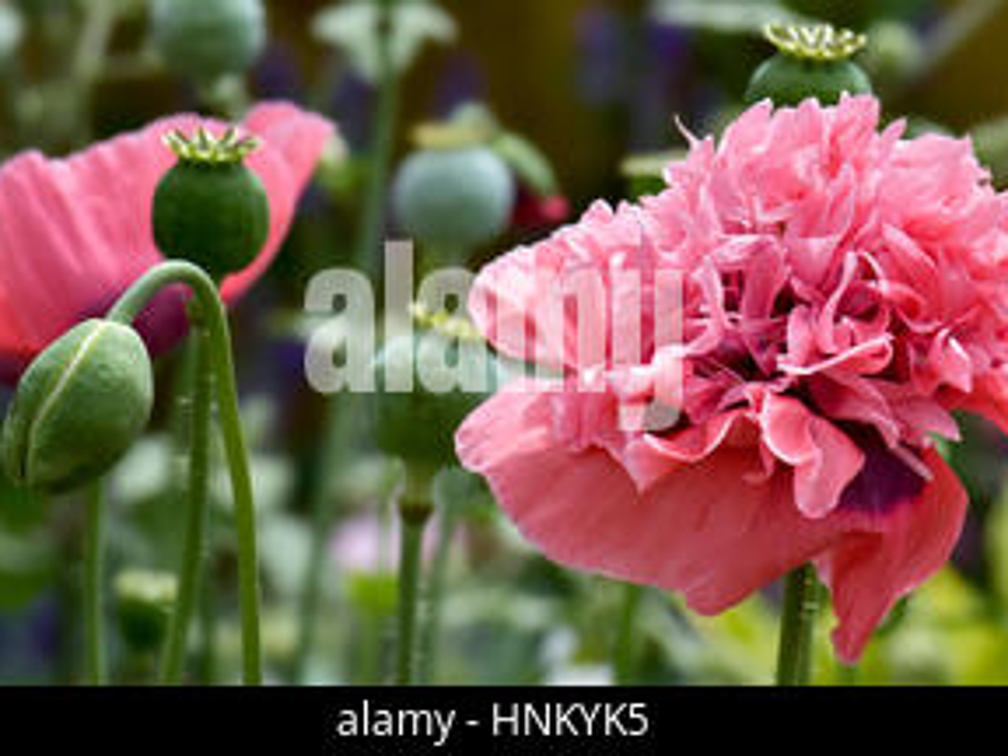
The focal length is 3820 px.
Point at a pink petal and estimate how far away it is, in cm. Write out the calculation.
Pixel: (628, 523)
Opposite edges: (456, 446), (803, 561)
Size in the image = √((803 − 456)² + (561 − 446)²) = 366 px
True size ≈ 5.8 cm
Depth = focal length × true size ÷ size in the image = 3820 × 5.8 ÷ 366 = 60.5 cm
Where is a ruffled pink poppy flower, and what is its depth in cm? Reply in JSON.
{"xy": [778, 365], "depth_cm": 60.6}
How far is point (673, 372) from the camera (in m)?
0.60
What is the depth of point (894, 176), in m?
0.62
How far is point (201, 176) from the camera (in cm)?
64.9
